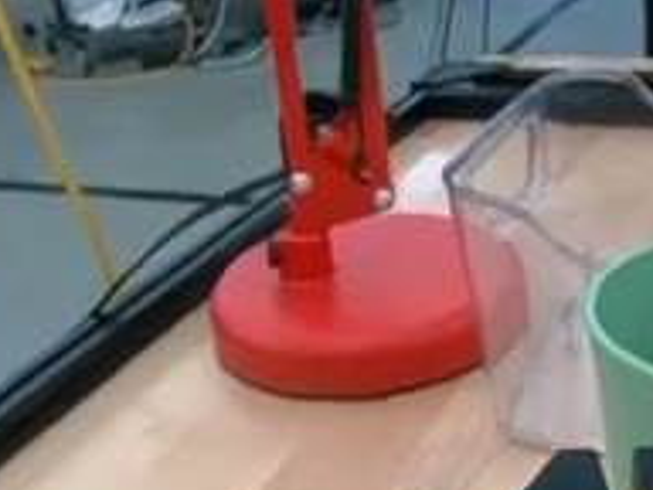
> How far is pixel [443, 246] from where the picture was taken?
538 mm
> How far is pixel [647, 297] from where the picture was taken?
275 mm
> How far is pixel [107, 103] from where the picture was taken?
4247 mm
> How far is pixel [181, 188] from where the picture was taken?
3320 mm
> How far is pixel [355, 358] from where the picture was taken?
468 mm
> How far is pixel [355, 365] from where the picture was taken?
468 mm
